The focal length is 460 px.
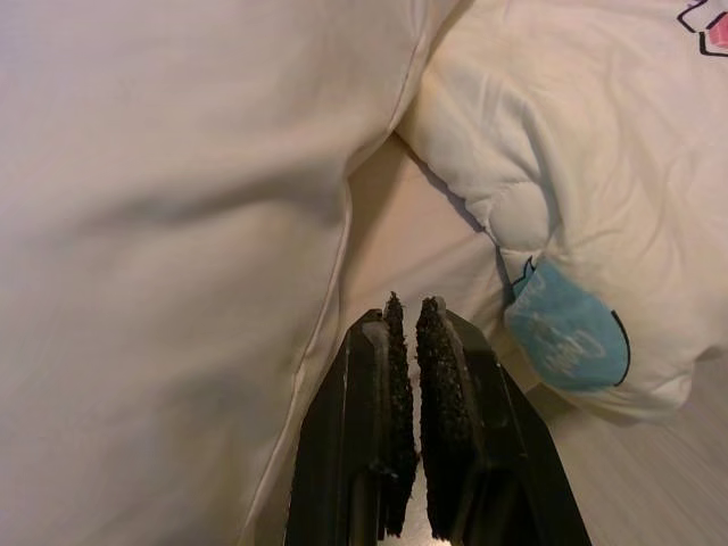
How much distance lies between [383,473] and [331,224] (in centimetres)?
10.9

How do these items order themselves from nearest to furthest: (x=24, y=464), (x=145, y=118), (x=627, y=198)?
(x=24, y=464) < (x=145, y=118) < (x=627, y=198)

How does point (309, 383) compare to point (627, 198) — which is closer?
point (309, 383)

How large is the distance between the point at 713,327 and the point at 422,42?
0.672ft

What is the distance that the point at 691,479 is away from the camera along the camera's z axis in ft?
1.94

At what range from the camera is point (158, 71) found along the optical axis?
13.1 cm

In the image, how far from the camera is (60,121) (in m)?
0.12

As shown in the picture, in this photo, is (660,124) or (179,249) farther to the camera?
(660,124)

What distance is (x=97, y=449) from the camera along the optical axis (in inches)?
4.24

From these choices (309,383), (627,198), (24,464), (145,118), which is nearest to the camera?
(24,464)

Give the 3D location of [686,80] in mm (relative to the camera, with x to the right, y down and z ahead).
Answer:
(183, -106, 259)

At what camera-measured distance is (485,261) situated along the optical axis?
0.863 ft

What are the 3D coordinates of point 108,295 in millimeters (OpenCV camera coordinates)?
(-63, 7, 113)

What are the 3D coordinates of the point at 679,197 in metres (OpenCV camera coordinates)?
(0.164, -0.036, 0.238)

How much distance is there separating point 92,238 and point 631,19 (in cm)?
32.0

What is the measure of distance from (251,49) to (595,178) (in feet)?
0.61

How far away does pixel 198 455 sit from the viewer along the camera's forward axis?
0.13 metres

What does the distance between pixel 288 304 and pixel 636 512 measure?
633 mm

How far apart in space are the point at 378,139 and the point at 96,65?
0.320 feet

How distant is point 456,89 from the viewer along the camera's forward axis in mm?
260

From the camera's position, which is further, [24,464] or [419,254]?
[419,254]

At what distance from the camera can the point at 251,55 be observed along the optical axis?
141mm

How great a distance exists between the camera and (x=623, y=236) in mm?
234
